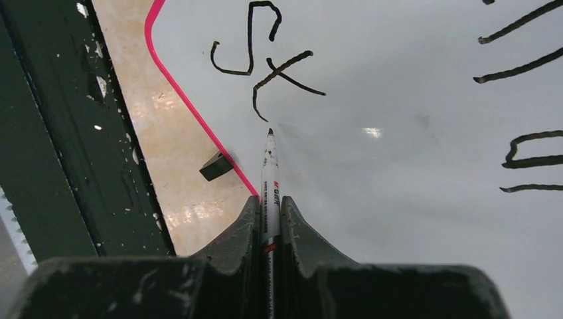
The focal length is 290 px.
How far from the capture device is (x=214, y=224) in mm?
279

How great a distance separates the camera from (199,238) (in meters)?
0.28

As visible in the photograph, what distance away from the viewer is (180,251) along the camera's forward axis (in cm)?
28.1

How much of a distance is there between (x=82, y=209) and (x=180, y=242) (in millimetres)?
93

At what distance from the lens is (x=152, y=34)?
0.675ft

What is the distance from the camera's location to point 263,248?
3.12 inches

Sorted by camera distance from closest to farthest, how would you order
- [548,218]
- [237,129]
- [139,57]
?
[548,218] < [237,129] < [139,57]

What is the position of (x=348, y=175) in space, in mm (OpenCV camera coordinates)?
(42, 9, 185)

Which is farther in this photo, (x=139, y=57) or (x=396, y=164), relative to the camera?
(x=139, y=57)

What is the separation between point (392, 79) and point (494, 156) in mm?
60

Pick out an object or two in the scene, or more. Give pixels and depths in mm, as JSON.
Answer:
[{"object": "marker", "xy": [270, 163], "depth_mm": 158}, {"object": "whiteboard", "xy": [398, 100], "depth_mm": 143}]

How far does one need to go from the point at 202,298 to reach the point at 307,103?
15.1 centimetres

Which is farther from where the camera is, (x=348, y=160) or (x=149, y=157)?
(x=149, y=157)

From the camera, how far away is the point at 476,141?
0.13 m

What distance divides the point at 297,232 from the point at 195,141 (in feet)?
0.64

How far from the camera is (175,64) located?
212 mm

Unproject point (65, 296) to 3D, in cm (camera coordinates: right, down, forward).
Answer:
(-2.4, 1.5, 3.1)

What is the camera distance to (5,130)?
0.24 meters
